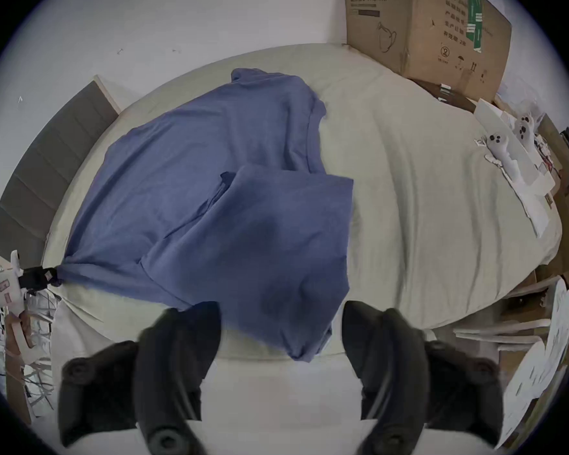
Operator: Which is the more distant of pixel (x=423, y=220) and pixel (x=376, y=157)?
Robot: Pixel (x=376, y=157)
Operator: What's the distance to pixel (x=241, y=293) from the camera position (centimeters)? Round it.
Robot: 17 centimetres
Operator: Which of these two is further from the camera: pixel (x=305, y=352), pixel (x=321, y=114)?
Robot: Pixel (x=321, y=114)
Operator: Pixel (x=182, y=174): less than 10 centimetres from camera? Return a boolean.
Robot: False
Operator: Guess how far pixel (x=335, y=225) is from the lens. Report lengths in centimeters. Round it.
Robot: 18 centimetres
